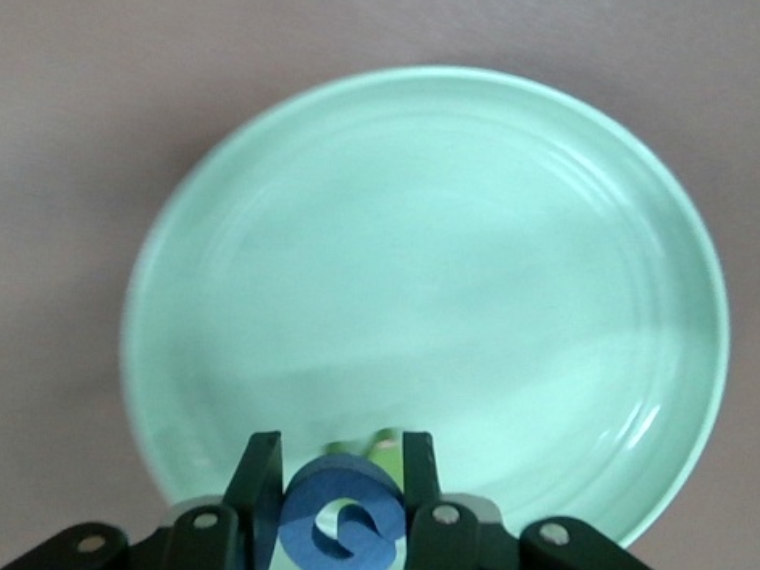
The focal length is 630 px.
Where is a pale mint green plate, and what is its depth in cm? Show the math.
Pixel: (444, 251)
Opposite edges: (137, 266), (727, 323)
Size in pixels = sqrt((727 - 137)**2 + (323 - 266)**2) = 593 px
Actual size ~ 18.9 cm
Distance from the camera = focal length * actual size / size in pixels = 630 * 18.9 / 593 = 20.1 cm
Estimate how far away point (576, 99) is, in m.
0.211
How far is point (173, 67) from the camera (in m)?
0.206
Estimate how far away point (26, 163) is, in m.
0.213
